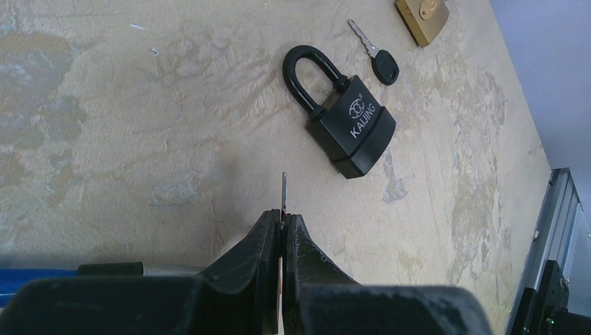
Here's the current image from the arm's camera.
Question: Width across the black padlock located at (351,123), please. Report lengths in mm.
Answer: around 50 millimeters

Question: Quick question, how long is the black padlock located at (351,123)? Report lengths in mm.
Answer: around 89 millimeters

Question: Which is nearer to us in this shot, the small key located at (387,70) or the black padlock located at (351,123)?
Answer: the black padlock

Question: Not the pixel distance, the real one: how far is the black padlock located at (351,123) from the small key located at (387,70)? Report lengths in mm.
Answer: around 92 millimeters

